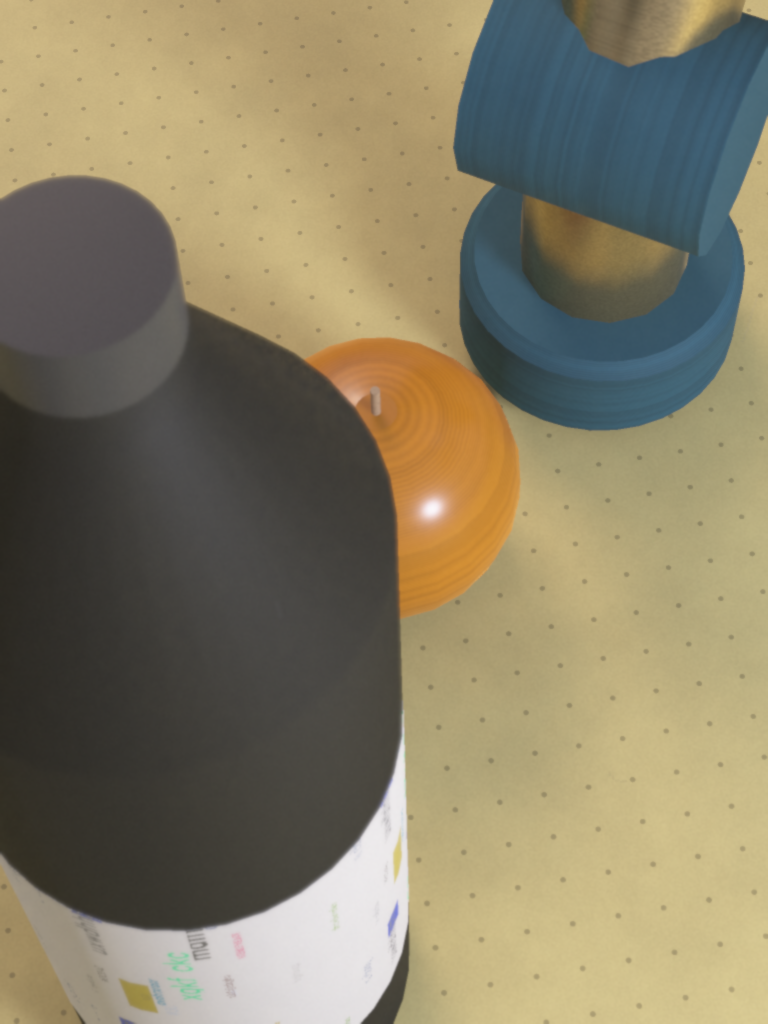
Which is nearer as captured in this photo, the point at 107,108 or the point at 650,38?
the point at 650,38

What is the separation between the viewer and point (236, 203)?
0.691 metres

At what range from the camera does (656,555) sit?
2.067ft

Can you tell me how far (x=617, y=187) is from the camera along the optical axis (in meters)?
0.558

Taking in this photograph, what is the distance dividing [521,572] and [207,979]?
21.0cm

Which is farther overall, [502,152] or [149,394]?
[502,152]

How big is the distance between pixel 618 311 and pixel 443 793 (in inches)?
5.62

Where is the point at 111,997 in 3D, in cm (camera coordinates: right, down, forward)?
(-5.8, 10.3, 47.3)

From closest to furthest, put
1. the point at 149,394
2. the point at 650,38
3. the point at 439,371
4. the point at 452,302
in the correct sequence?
the point at 149,394
the point at 650,38
the point at 439,371
the point at 452,302

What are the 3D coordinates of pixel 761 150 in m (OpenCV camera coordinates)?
(0.118, -0.113, 0.697)

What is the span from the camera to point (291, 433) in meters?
0.346

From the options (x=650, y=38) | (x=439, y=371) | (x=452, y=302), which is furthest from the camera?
(x=452, y=302)

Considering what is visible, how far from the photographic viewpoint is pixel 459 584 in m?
0.589

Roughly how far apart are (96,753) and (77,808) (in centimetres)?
2.1

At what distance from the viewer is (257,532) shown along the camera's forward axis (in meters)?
0.338

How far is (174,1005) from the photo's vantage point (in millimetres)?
464

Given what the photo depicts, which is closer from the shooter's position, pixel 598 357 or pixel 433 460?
pixel 433 460

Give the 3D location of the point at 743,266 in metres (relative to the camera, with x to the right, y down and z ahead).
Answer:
(0.103, -0.070, 0.639)

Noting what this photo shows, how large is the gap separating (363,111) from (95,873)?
0.369m

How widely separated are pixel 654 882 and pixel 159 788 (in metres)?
0.257

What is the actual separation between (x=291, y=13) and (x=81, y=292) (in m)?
0.447

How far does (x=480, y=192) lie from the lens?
2.269 feet

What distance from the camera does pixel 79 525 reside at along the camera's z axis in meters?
0.325
